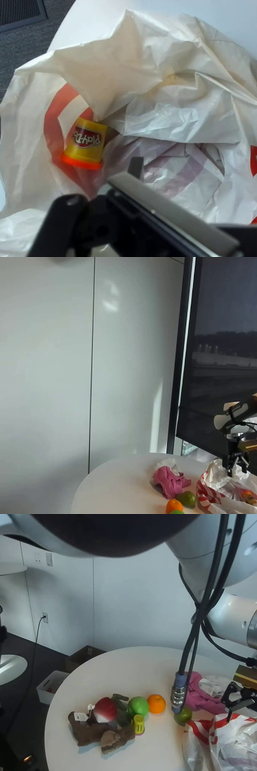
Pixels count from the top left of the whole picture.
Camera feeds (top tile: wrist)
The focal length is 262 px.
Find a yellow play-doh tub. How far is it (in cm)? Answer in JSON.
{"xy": [85, 143], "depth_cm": 31.4}
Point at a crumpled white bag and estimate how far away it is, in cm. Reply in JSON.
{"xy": [164, 46], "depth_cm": 26.8}
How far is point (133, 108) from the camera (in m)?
0.325
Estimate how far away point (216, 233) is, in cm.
7.7
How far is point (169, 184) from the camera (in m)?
0.355
